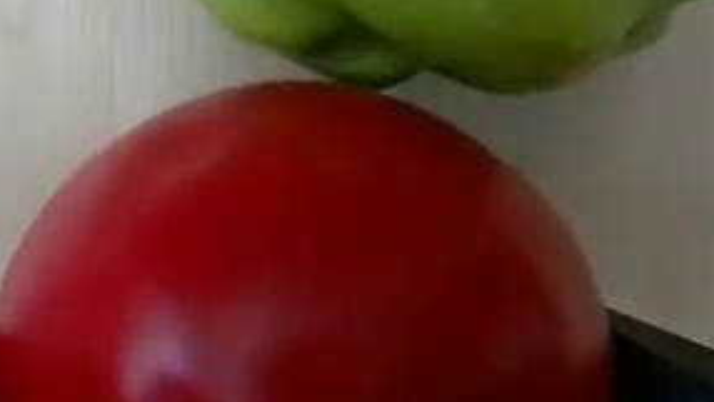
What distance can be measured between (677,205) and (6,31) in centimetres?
11.2

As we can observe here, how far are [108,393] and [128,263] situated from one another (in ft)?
0.041

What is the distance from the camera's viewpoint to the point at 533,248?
0.086 meters

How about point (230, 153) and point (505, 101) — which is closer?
point (230, 153)

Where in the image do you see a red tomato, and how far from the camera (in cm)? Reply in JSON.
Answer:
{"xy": [300, 358], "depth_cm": 7.3}

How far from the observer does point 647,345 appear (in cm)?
9.6

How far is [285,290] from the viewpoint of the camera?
7.4cm

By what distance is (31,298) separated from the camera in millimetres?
82

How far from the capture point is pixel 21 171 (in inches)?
5.01

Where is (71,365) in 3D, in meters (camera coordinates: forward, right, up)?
(0.077, -0.028, -0.016)

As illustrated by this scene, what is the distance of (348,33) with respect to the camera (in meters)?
0.096

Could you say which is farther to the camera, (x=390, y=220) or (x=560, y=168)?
(x=560, y=168)

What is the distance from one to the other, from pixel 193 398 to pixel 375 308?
0.060 feet

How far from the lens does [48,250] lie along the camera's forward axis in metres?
0.083

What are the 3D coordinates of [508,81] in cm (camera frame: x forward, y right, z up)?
(9.3, 1.6, 1.3)

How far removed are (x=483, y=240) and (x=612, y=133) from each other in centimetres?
6.4

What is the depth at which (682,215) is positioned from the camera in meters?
0.141
